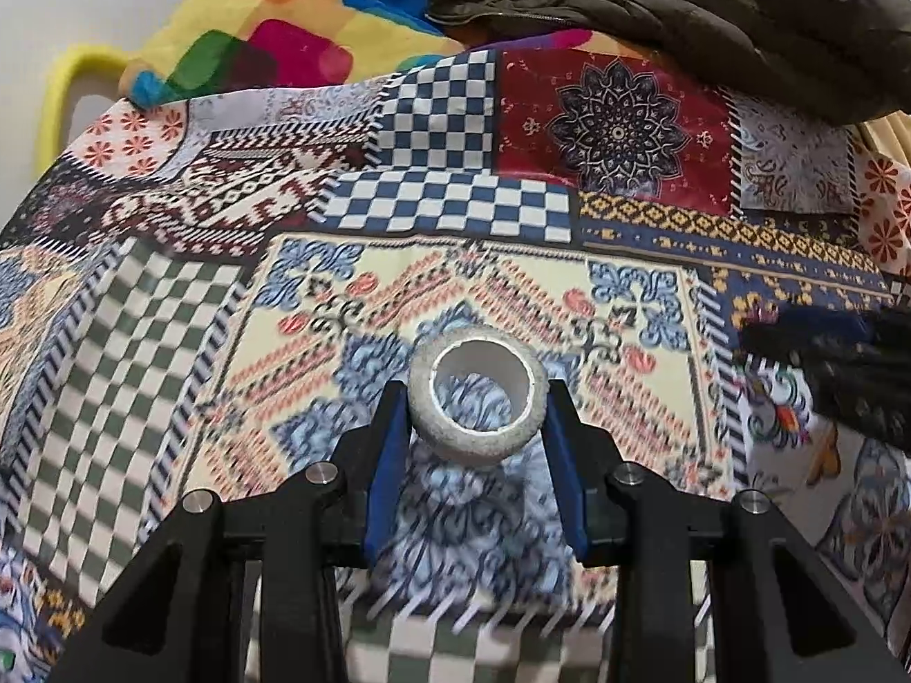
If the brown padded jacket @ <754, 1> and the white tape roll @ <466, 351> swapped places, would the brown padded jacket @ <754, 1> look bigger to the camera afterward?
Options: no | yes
yes
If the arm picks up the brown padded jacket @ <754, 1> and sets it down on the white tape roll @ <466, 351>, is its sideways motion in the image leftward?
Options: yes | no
yes
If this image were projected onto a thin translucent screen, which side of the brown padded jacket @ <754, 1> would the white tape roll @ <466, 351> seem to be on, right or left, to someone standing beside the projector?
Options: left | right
left
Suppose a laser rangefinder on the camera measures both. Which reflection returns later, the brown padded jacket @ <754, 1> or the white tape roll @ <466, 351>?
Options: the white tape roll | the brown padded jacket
the brown padded jacket
